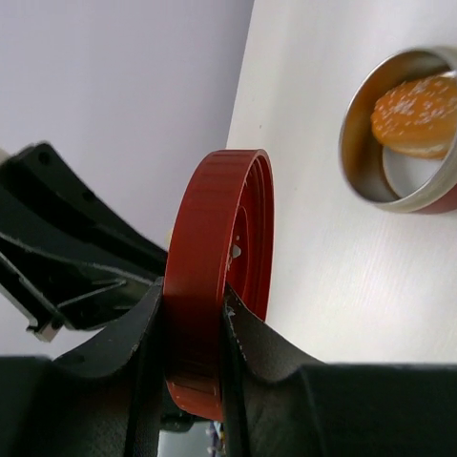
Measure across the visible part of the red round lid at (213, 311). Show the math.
Physical size ≈ 9.8 cm
Edges: (202, 416), (231, 151)
Size in the image = √((231 - 202)² + (416 - 151)²) = 267 px
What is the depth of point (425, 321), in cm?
28.6
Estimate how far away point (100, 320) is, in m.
0.222
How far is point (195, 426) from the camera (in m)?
0.715
